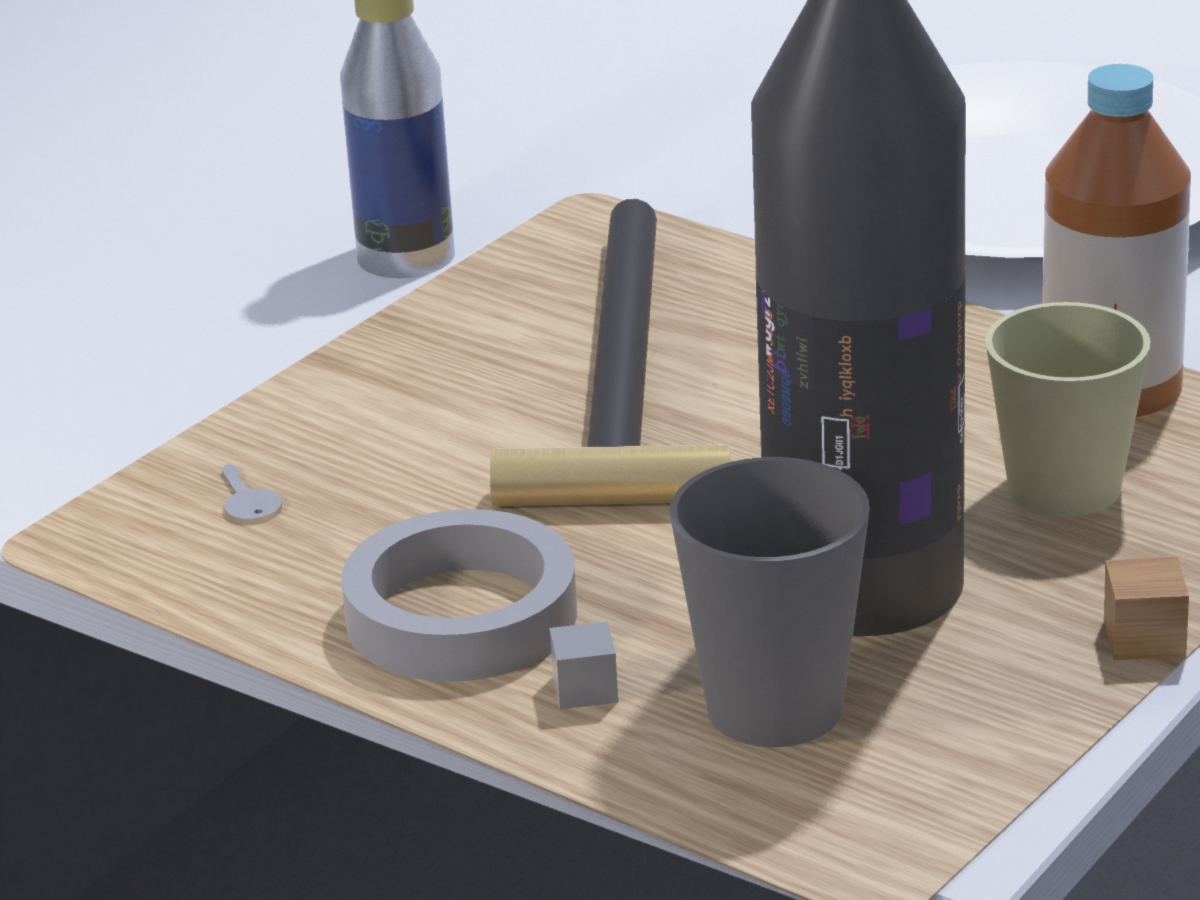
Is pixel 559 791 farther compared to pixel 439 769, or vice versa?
pixel 439 769

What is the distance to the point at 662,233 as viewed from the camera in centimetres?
184.1

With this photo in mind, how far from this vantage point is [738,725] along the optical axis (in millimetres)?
1431

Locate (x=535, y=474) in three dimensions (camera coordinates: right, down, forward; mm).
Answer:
(-30, 11, 1591)

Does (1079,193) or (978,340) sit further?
(978,340)

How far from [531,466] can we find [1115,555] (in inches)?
10.56

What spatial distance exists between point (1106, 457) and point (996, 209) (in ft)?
1.016

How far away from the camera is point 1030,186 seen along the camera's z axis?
186.2cm

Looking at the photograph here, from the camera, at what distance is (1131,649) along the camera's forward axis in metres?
1.472

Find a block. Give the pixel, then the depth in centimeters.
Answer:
[1146, 608], 146.1 centimeters

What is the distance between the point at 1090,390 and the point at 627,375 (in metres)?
0.241

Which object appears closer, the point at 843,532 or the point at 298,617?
the point at 843,532

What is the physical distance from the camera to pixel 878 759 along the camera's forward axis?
55.95 inches

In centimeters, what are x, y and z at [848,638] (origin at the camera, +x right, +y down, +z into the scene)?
(10.2, 7.7, 142.2)

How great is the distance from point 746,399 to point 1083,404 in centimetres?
20.6

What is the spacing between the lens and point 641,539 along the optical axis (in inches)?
62.10

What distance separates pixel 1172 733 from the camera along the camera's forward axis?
1.436 m

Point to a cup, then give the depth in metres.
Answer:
[1066,402], 1.535 metres

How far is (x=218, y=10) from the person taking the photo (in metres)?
2.135
